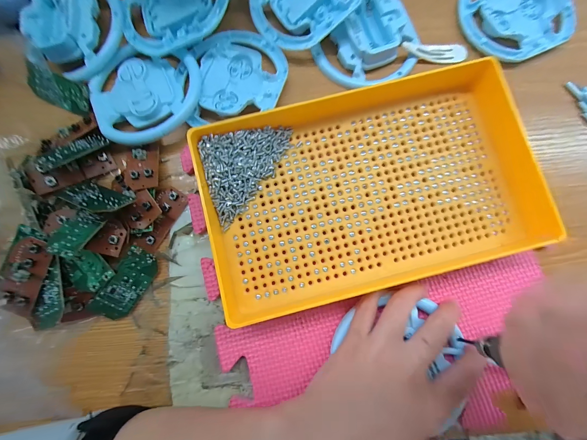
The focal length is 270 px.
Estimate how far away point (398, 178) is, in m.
0.194
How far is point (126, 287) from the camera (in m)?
0.219
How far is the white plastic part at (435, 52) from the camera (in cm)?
25.1
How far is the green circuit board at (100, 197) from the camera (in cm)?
21.5
